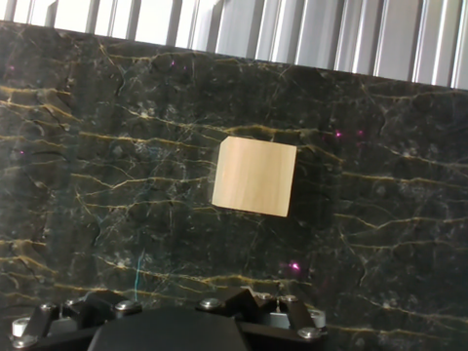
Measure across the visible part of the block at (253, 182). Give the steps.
True span: about 6.0 cm
Opposite edges: (249, 211), (259, 141)
Apparent span = sqrt((259 - 249)^2 + (211 - 141)^2) = 71 px
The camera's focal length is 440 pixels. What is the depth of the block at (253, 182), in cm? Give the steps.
Distance = focal length * true span / apparent span = 440 * 6.0 / 71 = 37.2 cm
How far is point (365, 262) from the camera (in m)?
0.427
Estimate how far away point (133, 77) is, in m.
0.431
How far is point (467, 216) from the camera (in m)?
0.430
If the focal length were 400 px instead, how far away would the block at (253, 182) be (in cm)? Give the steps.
Distance = focal length * true span / apparent span = 400 * 6.0 / 71 = 33.8 cm
